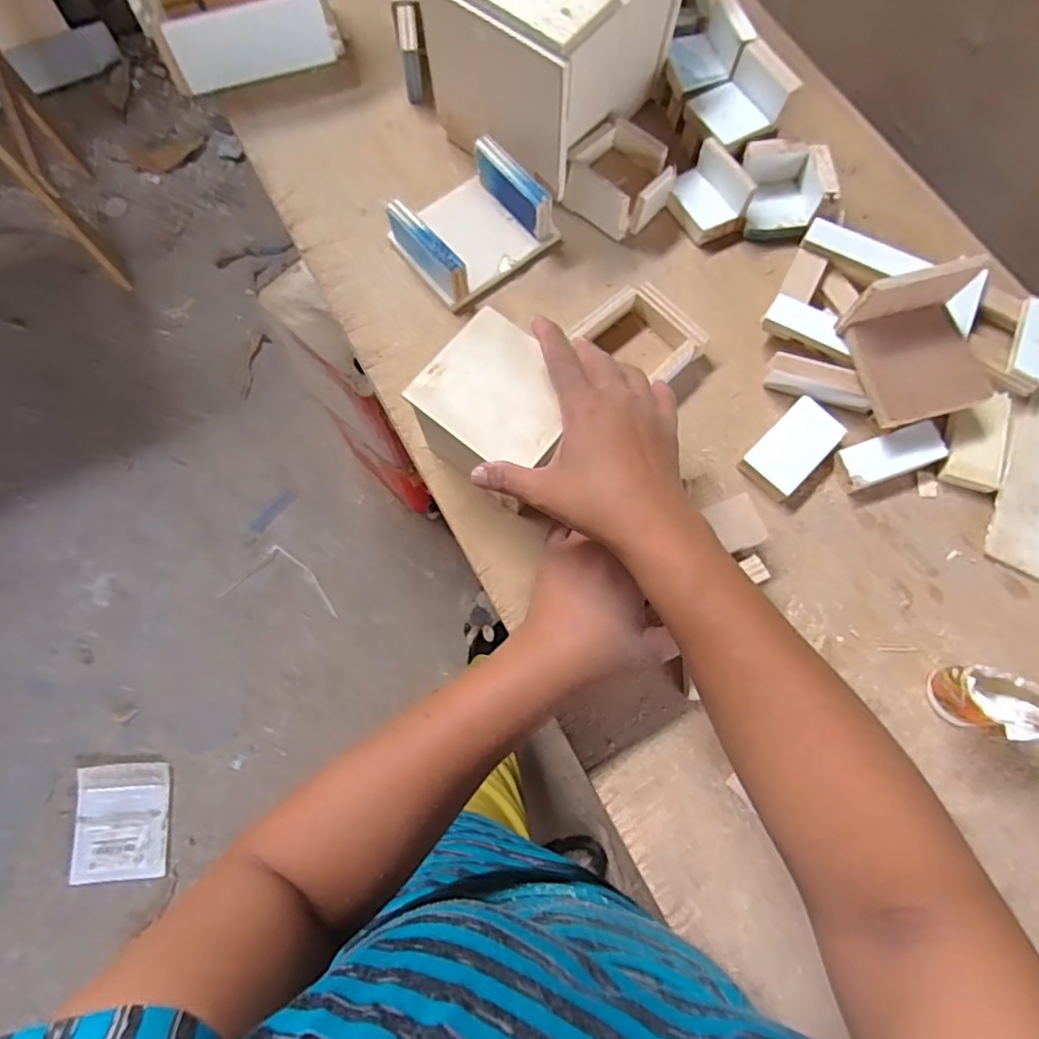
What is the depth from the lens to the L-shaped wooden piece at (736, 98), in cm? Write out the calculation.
Edge pixels: (689, 156), (785, 64)
True size parallel to the image plane ~ 11.5 cm
Size in pixels = sqrt((785 - 689)**2 + (156 - 64)**2) = 133 px
Focal length ~ 610 px
Distance from the camera = focal length * true size / size in pixels = 610 * 11.5 / 133 = 52.7 cm
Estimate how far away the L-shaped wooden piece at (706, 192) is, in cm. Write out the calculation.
Edge pixels: (682, 173), (740, 231)
True size parallel to the image plane ~ 7.1 cm
Size in pixels = sqrt((740 - 682)**2 + (231 - 173)**2) = 82 px
Distance from the camera = focal length * true size / size in pixels = 610 * 7.1 / 82 = 52.8 cm
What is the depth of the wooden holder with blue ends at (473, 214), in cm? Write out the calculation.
Edge pixels: (415, 272), (539, 182)
True size parallel to the image plane ~ 13.1 cm
Size in pixels = sqrt((539 - 415)**2 + (272 - 182)**2) = 153 px
Distance from the camera = focal length * true size / size in pixels = 610 * 13.1 / 153 = 52.2 cm
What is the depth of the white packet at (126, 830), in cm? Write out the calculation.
Edge pixels: (118, 762), (118, 882)
True size parallel to the image plane ~ 22.5 cm
Size in pixels = 882 - 762 = 120 px
Distance from the camera = focal length * true size / size in pixels = 610 * 22.5 / 120 = 114.4 cm
